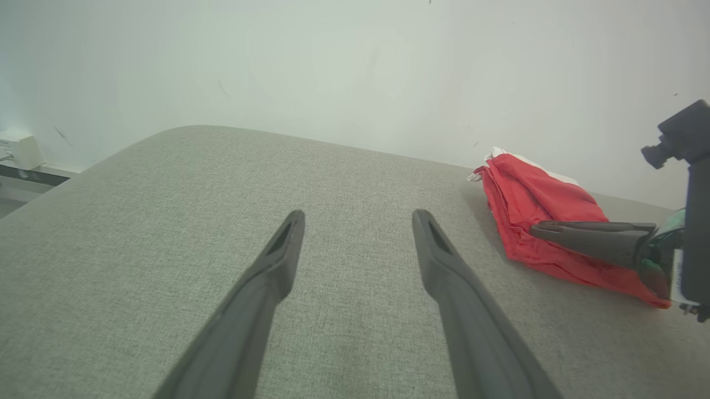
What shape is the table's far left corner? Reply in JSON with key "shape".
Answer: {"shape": "rounded"}
i need the depth for the spot at pixel (365,204)
Roughly is fine. Spell it out.
Answer: thirty centimetres
Estimate the real-world distance between the spot at pixel (365,204) and the spot at pixel (296,328). Roughly is fine. Spell it out.
Answer: fifteen centimetres
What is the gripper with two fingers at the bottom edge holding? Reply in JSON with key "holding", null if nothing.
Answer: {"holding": null}
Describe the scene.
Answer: A grey table with a speckled surface stands in front of a plain white wall. A folded red cloth with a white edge lies on the right side, with another dark gripper reaching over it. Two dark gripper fingers point in from the bottom, spread apart over an empty part of the table.
Tell me if the garment near (532,205) is beyond 10 centimetres from the camera.
Answer: yes
